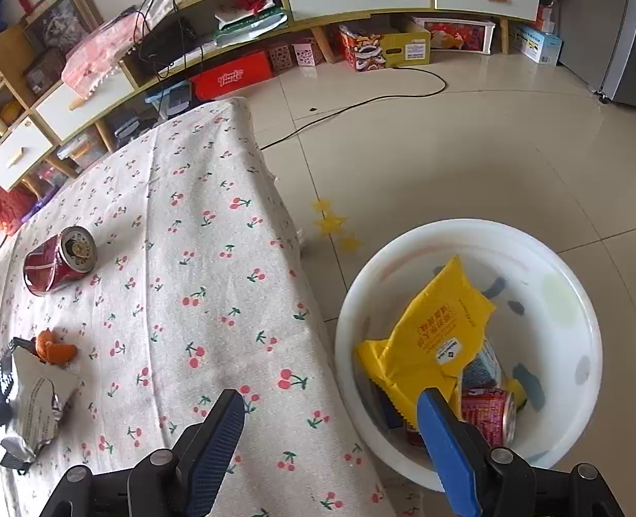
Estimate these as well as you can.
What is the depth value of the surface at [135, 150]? 0.339m
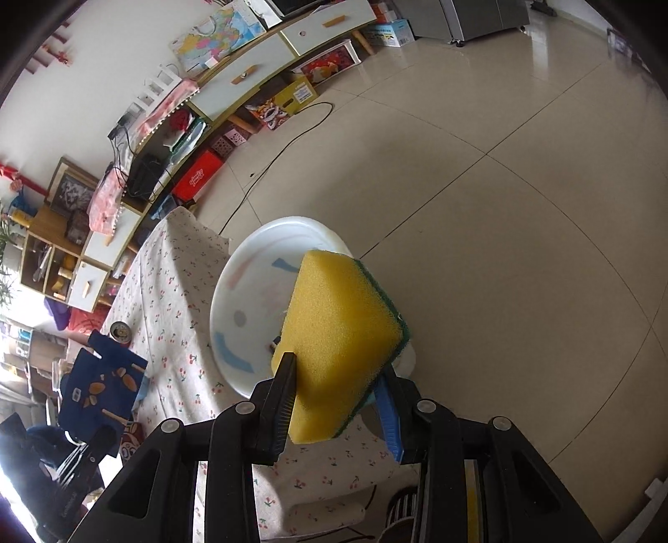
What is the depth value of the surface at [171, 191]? 0.985m
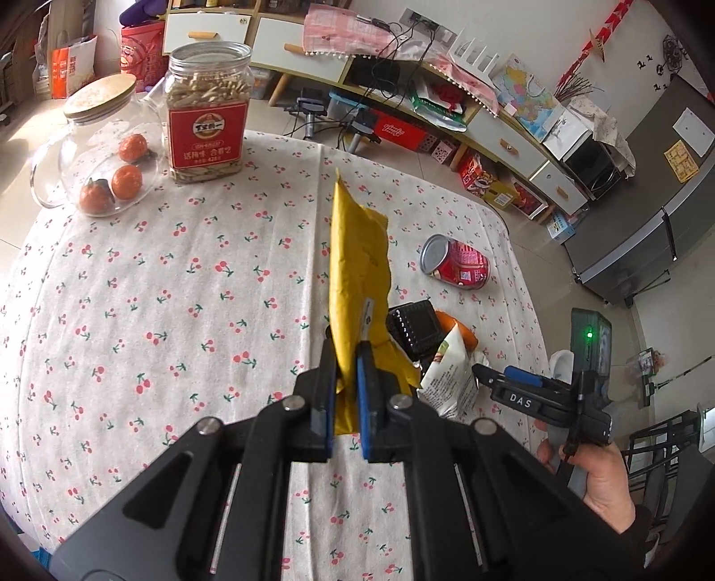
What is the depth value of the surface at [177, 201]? 0.248m
